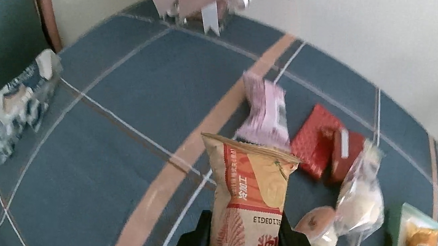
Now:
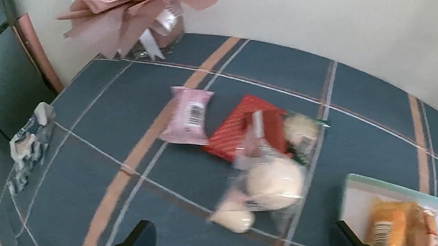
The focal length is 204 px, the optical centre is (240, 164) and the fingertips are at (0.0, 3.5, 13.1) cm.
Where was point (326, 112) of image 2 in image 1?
[378, 140]
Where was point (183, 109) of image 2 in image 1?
[271, 106]
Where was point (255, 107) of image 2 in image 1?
[329, 122]
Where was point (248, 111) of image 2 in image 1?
[325, 124]
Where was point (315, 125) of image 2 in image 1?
[378, 152]
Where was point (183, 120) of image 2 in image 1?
[272, 119]
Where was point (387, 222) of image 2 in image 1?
[425, 244]
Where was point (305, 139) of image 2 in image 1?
[373, 165]
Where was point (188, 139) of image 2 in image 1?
[272, 142]
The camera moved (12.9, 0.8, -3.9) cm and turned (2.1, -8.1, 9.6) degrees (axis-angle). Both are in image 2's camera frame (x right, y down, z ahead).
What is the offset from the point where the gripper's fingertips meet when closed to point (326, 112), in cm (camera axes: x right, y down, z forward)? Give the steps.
Same point in image 1: (378, 140)
Lens distortion: too large to triangulate
Estimated depth ~ 29.6 cm
Right of the camera ~ 13.5 cm
Down from the camera ~ -8.1 cm
Offset = (right, down, depth) - fingertips = (13.5, -8.1, 29.6) - (0.0, 3.5, 13.1) = (13.5, -11.6, 16.5) cm
Between the fingers? no
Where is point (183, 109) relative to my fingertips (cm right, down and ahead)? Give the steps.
Same point in image 1: (271, 106)
Lens distortion: small
Without the rotation = (271, 106) rotated by (-2.1, 8.1, -9.6) degrees = (291, 106)
Shift in x = 291 - 183 = 108 px
Pixels from centre = 291 - 240 = 51 px
Depth = (focal length * move right - pixels from centre * move ahead) / shift = (204 * 12.9 - 51 * (-3.9)) / 108 = (2631.6 - (-198.9)) / 108 = 2830.5 / 108 = 26.2 cm
Right of the camera ~ -7.7 cm
Down from the camera ~ -7.4 cm
Offset = (right, down, depth) - fingertips = (-7.7, -7.4, 26.2) - (0.0, 3.5, 13.1) = (-7.7, -10.9, 13.1) cm
Between the fingers? no
